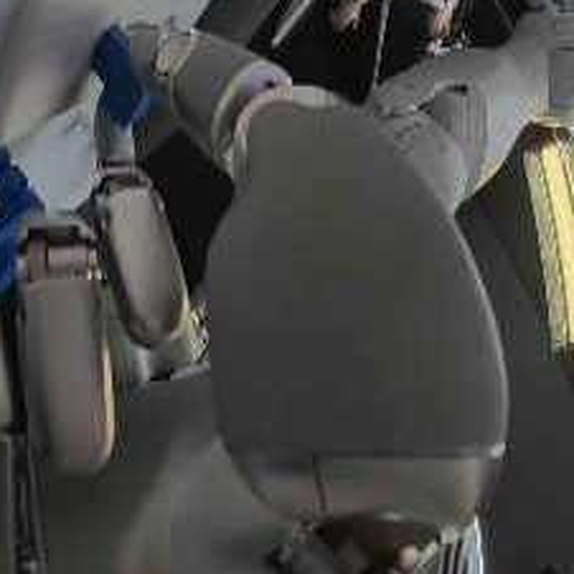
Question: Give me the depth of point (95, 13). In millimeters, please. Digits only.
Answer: 80

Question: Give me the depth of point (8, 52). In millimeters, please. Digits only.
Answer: 60

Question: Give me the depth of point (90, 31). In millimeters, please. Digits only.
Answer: 84

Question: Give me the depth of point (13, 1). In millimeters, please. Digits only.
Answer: 49

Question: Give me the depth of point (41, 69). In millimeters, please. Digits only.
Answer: 74

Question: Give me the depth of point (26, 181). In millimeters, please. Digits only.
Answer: 99

